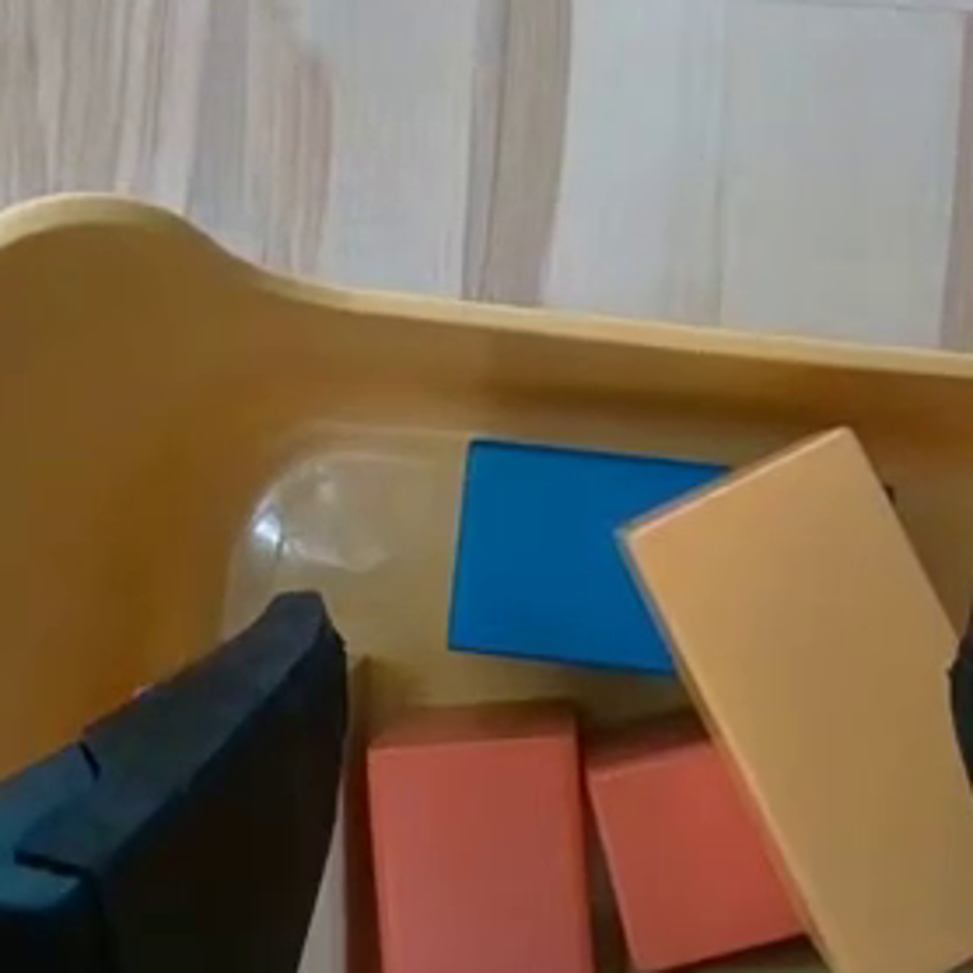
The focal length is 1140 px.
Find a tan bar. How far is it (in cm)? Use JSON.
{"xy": [820, 701], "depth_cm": 13.9}
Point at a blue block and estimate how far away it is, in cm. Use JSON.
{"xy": [561, 554], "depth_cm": 16.5}
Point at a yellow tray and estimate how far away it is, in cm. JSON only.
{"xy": [43, 414], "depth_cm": 14.1}
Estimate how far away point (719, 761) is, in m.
0.166
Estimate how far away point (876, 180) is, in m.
0.197
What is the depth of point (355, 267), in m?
0.196
